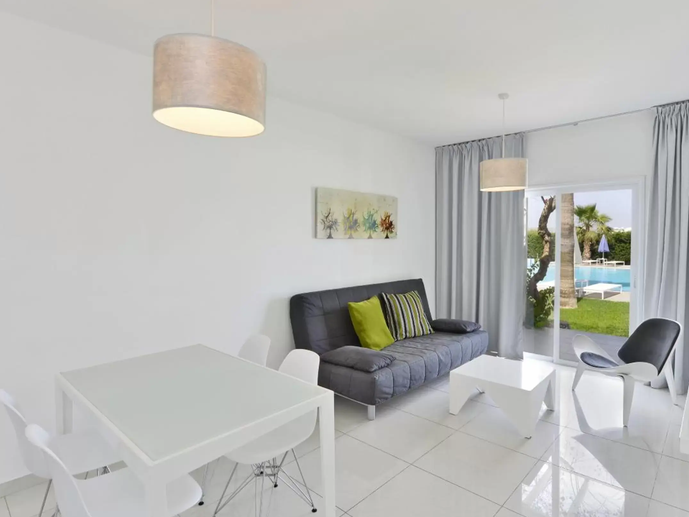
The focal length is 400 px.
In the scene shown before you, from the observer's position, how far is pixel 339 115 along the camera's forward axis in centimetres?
414

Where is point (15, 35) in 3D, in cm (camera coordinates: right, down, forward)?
(-184, -126, 252)

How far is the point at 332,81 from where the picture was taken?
325 centimetres

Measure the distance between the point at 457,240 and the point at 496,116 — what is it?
168cm

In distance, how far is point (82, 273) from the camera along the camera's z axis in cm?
273

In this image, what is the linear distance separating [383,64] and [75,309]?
261cm

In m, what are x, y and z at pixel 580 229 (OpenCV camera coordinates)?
(2.67, -0.33, 4.32)

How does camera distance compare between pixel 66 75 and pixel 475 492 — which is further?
pixel 66 75

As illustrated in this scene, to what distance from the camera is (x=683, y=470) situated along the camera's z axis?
233cm

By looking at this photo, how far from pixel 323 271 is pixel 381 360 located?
3.94 feet

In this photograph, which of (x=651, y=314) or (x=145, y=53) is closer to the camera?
(x=145, y=53)

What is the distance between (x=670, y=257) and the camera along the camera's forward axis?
3528 mm

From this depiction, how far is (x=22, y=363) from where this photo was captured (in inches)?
101

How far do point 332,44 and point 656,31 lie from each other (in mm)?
1974

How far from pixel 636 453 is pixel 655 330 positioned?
1.14 m

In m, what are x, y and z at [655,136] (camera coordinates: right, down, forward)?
(2.97, -1.15, 3.59)

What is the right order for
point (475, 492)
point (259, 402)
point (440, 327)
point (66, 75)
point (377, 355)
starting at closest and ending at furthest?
point (259, 402), point (475, 492), point (66, 75), point (377, 355), point (440, 327)

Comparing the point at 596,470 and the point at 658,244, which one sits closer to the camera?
the point at 596,470

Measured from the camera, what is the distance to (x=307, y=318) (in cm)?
369

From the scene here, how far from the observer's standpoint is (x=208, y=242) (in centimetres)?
327

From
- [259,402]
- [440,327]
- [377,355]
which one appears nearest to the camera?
[259,402]

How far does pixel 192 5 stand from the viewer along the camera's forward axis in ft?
7.56

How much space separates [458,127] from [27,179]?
12.3 ft
